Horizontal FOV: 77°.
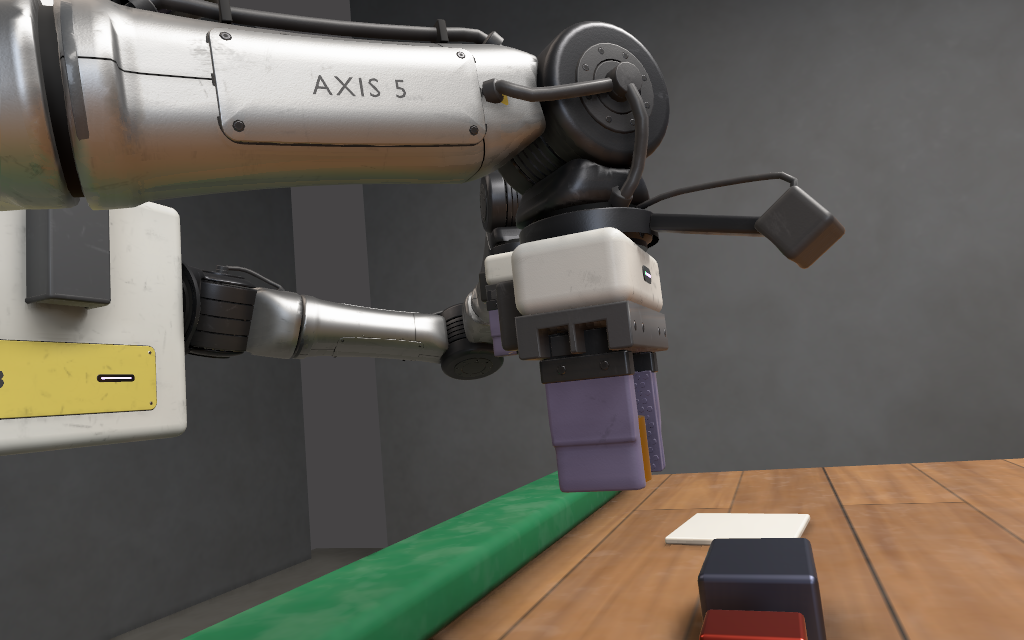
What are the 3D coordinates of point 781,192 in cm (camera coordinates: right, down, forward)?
(139.7, -66.1, 333.6)

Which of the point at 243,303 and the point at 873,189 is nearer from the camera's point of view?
the point at 243,303

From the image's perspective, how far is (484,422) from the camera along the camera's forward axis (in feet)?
12.72

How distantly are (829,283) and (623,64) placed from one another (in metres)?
3.31

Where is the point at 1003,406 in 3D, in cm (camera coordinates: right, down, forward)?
(222.3, 39.1, 291.1)

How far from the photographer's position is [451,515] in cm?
391.3

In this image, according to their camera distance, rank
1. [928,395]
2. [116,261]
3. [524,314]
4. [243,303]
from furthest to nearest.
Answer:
[928,395], [243,303], [116,261], [524,314]

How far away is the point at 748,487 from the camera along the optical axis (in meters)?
0.99

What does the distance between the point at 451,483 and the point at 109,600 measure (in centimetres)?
186.1

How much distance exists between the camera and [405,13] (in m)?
4.32

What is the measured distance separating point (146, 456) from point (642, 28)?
3704mm

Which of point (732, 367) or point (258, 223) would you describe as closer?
point (732, 367)

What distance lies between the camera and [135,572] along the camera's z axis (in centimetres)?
345.1

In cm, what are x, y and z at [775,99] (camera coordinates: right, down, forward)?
(138.5, -115.9, 338.2)

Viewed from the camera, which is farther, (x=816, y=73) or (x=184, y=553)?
(x=184, y=553)

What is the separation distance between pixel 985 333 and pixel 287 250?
438.6cm

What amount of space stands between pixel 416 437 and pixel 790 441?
2162 mm

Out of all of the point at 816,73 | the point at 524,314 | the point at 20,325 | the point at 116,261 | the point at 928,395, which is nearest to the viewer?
the point at 524,314

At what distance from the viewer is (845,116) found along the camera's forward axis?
3248 mm

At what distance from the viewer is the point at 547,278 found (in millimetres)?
285

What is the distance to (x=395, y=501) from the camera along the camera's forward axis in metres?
4.07

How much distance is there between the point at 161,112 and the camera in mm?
223

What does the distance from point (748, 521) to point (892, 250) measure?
9.617 feet
